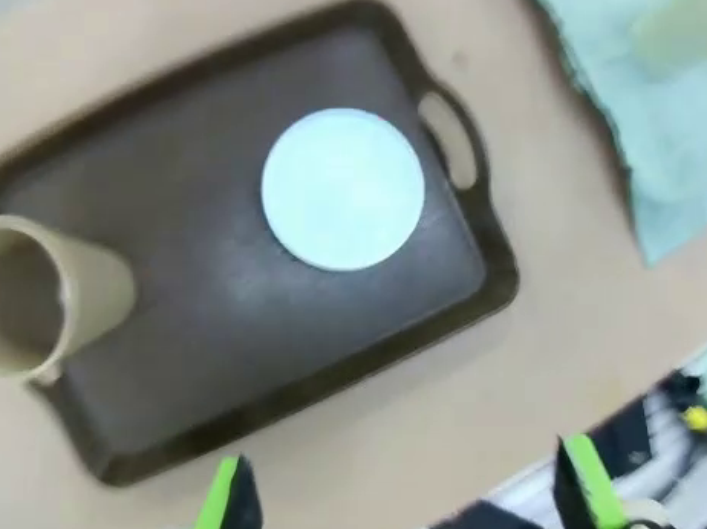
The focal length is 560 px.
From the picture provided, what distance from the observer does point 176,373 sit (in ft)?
1.384

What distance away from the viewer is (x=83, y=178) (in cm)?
41.3

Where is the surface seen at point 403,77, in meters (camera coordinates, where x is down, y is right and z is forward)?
(-0.158, 0.041, 0.447)

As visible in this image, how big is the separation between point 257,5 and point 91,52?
0.492ft

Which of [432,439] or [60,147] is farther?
[432,439]

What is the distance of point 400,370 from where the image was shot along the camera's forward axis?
0.449 m

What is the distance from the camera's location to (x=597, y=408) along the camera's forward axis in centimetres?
47.5

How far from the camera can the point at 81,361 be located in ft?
1.349

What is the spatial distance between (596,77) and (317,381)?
0.367 m

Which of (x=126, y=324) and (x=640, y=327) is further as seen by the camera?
(x=640, y=327)

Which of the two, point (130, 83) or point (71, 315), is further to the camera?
point (130, 83)

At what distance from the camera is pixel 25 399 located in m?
0.404

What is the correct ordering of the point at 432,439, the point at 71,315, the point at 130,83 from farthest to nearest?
the point at 432,439, the point at 130,83, the point at 71,315

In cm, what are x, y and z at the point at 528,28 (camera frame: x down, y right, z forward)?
(-22.1, 16.1, 46.7)

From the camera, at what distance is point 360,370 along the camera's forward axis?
423mm

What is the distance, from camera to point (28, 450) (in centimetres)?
40.3

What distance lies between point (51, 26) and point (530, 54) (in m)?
0.435

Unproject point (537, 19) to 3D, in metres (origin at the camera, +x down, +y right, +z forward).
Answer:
(-0.232, 0.172, 0.468)

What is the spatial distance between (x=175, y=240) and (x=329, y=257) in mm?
131

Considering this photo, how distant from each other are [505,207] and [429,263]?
3.35 inches

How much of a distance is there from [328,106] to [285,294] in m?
0.156

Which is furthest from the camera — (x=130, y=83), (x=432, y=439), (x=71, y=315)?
(x=432, y=439)

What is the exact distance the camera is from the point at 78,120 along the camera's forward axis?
15.49 inches
